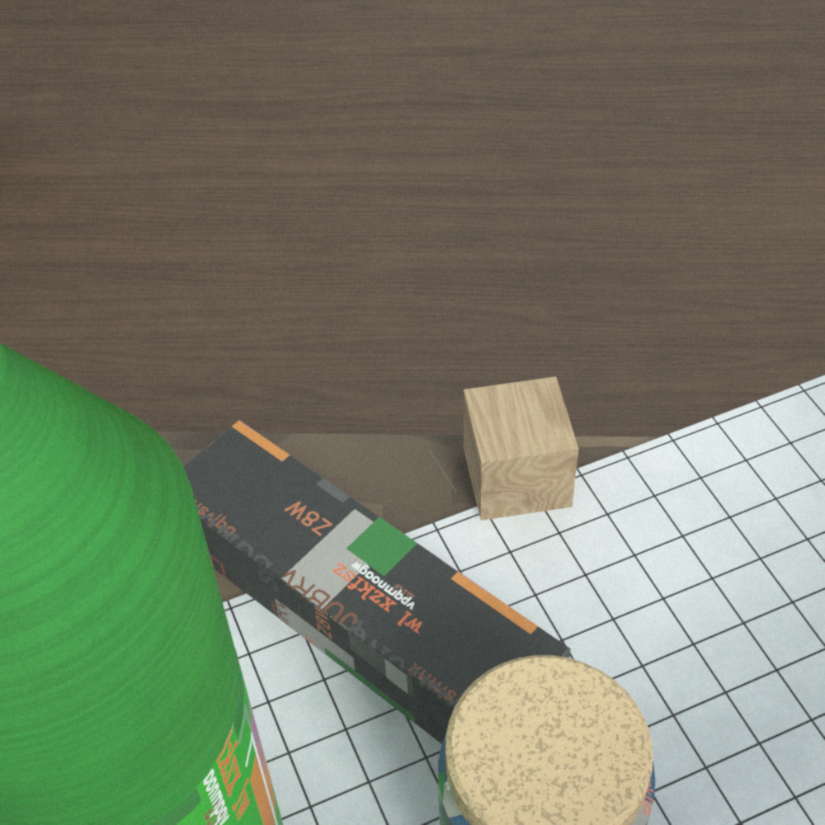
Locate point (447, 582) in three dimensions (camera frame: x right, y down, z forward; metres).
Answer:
(0.014, 0.068, 0.512)

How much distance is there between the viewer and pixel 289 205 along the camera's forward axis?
6.674 ft

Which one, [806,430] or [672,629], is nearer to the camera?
[672,629]

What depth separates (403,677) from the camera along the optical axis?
19.32 inches

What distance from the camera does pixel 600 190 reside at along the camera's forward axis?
203.4cm

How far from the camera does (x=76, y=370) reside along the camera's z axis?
1.82 meters

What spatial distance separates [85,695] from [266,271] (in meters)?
1.69

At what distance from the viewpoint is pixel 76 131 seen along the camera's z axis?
7.132 feet

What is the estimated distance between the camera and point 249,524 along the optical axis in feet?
1.75

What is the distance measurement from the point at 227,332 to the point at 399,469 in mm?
1292

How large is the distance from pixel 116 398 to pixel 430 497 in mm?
1264

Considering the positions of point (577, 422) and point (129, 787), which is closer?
point (129, 787)

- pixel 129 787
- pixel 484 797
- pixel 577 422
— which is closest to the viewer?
pixel 129 787

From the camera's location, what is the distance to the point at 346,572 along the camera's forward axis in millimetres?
517

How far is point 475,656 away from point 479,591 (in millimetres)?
29

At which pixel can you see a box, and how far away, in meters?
(352, 580), 0.514 meters

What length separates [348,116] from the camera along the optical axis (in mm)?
2177

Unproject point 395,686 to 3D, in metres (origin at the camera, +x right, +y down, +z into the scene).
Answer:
(-0.007, 0.108, 0.503)
